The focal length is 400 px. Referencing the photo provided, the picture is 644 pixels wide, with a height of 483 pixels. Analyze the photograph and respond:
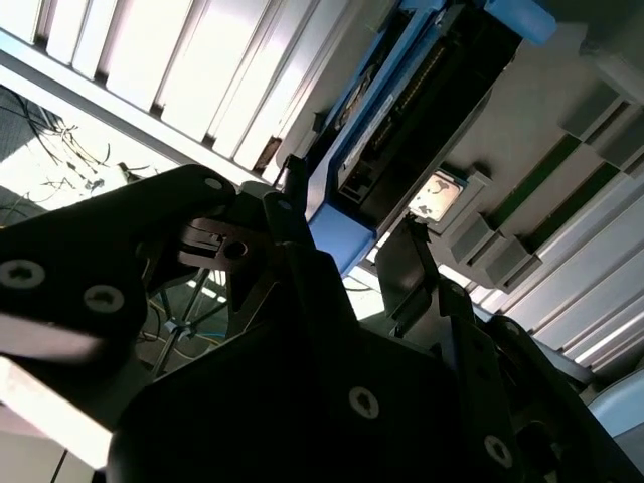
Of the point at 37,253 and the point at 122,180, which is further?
the point at 122,180

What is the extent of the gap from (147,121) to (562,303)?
36.1cm

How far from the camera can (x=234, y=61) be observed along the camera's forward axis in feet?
0.83

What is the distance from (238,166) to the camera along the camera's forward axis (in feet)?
0.95

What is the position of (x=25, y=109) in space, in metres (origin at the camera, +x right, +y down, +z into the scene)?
(-0.815, -0.361, 1.087)

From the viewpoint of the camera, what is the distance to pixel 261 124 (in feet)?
0.89

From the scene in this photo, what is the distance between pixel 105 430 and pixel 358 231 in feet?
0.30

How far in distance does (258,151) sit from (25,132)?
1.19m

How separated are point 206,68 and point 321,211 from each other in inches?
7.03

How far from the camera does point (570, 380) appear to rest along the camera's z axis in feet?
1.27

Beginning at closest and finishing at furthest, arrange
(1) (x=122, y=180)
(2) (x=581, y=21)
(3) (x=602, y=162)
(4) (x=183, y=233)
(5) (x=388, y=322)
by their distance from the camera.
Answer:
1. (4) (x=183, y=233)
2. (5) (x=388, y=322)
3. (2) (x=581, y=21)
4. (3) (x=602, y=162)
5. (1) (x=122, y=180)

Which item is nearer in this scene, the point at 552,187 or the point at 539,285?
the point at 552,187

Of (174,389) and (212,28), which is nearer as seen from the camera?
(174,389)

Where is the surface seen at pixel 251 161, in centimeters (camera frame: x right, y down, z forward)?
(-5.0, -5.6, 28.6)

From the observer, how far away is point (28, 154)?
3.810 feet

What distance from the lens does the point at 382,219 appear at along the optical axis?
13.1cm

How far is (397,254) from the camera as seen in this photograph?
13.8cm

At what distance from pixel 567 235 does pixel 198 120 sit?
11.28 inches

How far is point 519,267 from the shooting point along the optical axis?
0.28 m

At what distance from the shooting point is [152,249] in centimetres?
8.5

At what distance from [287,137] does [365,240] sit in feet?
0.53

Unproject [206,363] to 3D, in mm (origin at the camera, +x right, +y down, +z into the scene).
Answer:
(-19, 21, 67)

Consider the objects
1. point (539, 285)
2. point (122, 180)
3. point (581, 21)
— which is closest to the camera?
point (581, 21)
